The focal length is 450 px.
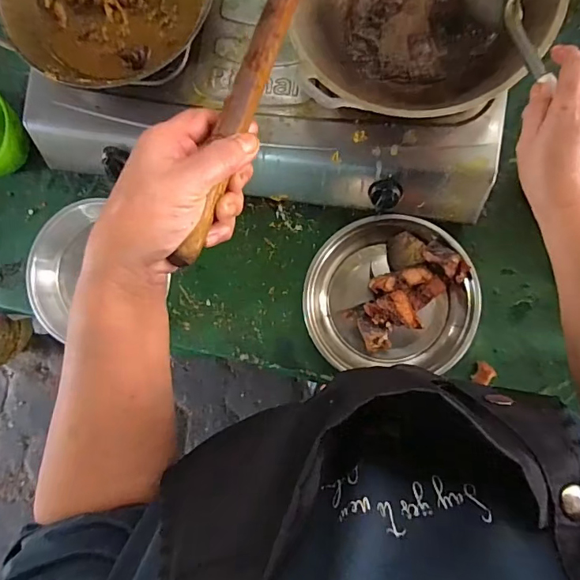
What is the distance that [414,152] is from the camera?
0.622 metres

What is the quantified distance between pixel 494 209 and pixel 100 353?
0.636m

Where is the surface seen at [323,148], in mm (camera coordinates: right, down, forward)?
(48, -202, 646)

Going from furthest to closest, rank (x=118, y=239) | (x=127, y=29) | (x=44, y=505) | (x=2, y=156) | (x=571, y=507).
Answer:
(x=2, y=156), (x=127, y=29), (x=44, y=505), (x=118, y=239), (x=571, y=507)

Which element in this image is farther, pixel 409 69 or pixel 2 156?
pixel 2 156

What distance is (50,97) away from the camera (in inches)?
27.72

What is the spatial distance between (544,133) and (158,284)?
13.66 inches

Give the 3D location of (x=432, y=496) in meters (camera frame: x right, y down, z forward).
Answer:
(0.070, 0.101, 0.222)

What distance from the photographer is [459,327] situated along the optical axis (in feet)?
2.233

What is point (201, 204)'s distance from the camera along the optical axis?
0.271 meters

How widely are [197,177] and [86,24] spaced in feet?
1.812

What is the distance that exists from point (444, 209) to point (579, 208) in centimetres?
28.5

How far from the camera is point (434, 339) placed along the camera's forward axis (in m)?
0.704

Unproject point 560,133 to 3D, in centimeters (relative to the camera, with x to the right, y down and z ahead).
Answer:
(22.7, -13.1, 38.1)

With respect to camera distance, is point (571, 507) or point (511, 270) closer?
point (571, 507)

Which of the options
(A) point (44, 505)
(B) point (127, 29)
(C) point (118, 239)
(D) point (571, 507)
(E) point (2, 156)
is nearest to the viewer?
(D) point (571, 507)

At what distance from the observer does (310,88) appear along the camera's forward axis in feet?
1.659

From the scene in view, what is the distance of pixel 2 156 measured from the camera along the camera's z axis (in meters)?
0.742

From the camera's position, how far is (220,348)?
75.0cm

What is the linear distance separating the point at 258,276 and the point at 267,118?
0.247m

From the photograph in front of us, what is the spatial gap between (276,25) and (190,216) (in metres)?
0.163

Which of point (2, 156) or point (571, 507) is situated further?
point (2, 156)

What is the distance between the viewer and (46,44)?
0.653 m
